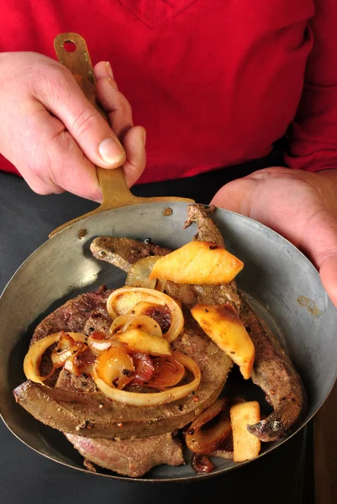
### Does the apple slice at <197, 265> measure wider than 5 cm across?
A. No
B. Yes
A.

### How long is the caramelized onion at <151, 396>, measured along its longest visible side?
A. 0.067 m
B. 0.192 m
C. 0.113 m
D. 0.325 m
A.

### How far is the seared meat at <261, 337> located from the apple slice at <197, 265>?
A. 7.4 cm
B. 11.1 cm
A.

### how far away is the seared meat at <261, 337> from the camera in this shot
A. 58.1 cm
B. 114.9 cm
A.

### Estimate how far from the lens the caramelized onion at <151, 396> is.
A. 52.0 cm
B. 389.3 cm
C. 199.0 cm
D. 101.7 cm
A.

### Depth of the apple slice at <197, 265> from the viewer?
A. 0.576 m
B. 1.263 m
A.

